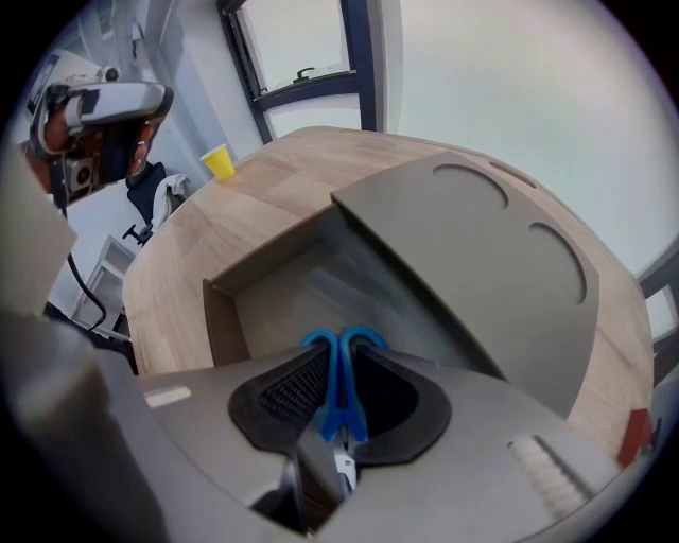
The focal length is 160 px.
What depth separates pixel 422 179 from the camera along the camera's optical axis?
14.1cm

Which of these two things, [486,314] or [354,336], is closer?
[486,314]

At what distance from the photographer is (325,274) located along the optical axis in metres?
0.144

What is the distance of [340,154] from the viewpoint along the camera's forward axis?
28.5cm

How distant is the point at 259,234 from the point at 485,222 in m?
0.250

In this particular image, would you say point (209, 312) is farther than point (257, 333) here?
No

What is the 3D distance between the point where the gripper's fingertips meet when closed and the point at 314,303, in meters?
0.038

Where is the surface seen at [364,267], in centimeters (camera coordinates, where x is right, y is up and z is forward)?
(2.0, 0.1, 14.2)

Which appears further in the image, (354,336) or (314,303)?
(314,303)

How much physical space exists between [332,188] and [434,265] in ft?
0.632

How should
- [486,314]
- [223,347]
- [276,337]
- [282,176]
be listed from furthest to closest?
1. [282,176]
2. [276,337]
3. [223,347]
4. [486,314]

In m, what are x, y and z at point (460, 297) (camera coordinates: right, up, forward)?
(0.071, -0.017, 0.082)

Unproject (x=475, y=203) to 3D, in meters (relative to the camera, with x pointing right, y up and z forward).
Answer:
(0.127, 0.062, 0.119)

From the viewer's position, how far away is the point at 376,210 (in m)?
0.123

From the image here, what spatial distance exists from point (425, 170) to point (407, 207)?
7.4 centimetres

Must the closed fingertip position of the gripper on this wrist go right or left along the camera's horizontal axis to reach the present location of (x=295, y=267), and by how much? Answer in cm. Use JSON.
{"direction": "left", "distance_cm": 3.8}

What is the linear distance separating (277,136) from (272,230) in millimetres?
1340

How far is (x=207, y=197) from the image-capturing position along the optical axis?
0.293m

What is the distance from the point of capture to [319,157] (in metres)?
0.289

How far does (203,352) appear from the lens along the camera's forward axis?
0.127 m

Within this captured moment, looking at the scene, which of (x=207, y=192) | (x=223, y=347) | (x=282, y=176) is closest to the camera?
(x=223, y=347)

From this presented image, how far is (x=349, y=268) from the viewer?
0.470 feet

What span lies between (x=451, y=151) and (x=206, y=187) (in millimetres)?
618

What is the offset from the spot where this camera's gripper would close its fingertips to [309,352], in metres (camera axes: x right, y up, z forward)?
(-0.012, 0.005, -0.022)

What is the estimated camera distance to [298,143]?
35.6 cm

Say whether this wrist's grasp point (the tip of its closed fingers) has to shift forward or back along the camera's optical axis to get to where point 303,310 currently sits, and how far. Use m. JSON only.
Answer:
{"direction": "forward", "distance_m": 0.024}

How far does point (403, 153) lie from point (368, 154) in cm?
7.0
